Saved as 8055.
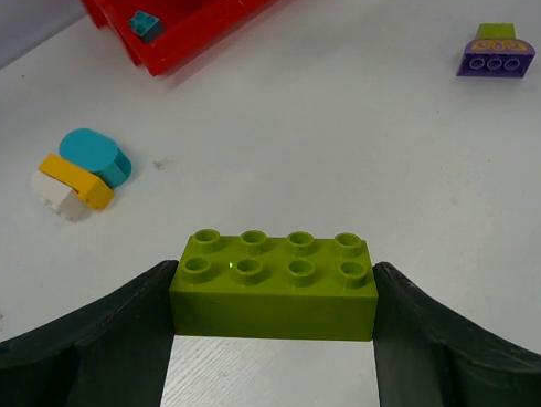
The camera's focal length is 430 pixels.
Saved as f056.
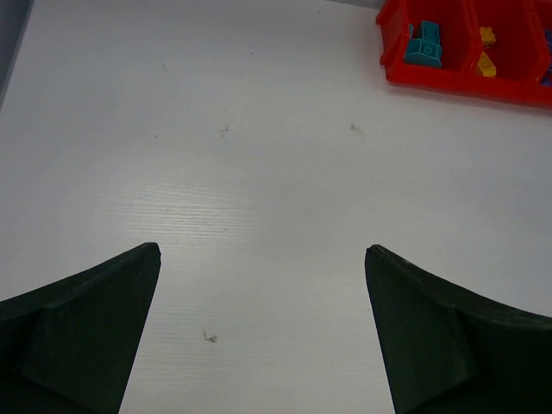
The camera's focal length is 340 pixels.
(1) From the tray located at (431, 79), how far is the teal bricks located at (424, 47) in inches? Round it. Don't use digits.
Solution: two inches
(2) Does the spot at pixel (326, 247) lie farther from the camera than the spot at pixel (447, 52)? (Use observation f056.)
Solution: nope
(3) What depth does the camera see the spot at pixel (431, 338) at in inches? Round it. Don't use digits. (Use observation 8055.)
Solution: three inches
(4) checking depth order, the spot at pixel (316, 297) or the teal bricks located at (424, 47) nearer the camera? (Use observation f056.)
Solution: the spot at pixel (316, 297)
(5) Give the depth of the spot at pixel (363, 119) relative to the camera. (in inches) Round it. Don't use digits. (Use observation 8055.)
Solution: sixteen inches
